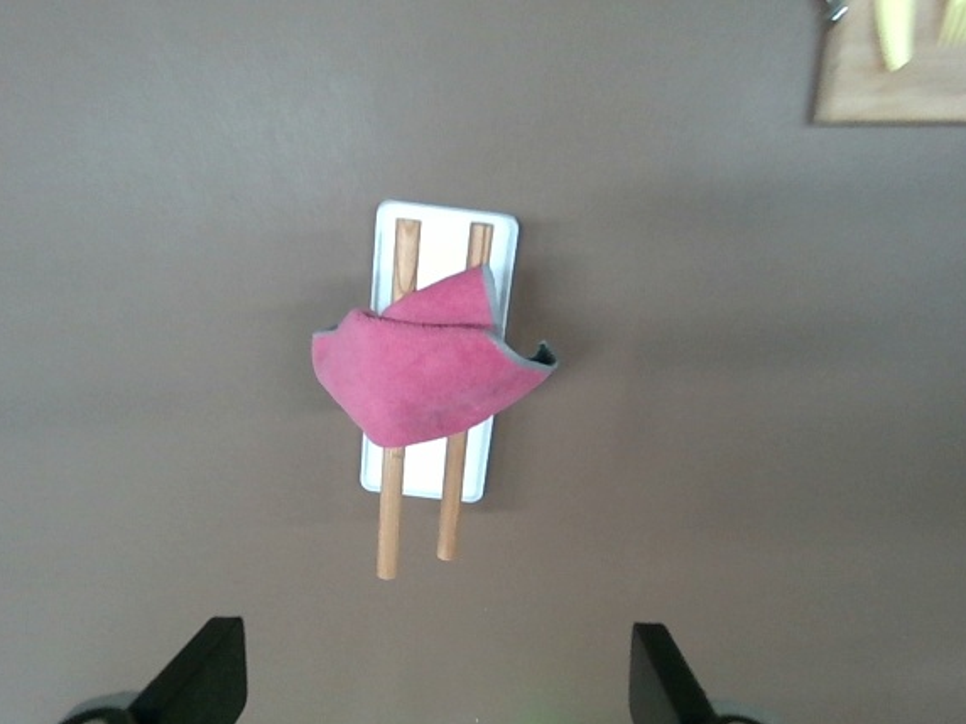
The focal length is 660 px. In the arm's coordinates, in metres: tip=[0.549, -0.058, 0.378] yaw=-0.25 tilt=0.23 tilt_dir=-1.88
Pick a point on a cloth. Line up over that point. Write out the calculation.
Cloth: at (417, 372)
Where the gripper would land: (469, 389)
Gap right in the picture ≈ -0.030 m
Gap up in the picture ≈ 0.013 m
Picture right, in the arm's axes = (cos(yaw), sin(yaw)) = (cos(-0.25), sin(-0.25)) = (0.969, -0.247)
Picture up, in the arm's axes = (-sin(yaw), cos(yaw)) = (0.247, 0.969)
Move = gap right · picture right + gap up · picture up = -0.030 · (0.969, -0.247) + 0.013 · (0.247, 0.969) = (-0.026, 0.020) m
New position = tip + move = (0.549, -0.058) + (-0.026, 0.020) = (0.523, -0.038) m
Distance to move = √((-0.026)² + 0.020²) = 0.033 m
Already lined up (within 0.02 m)? 0.033 ≥ 0.02, so no
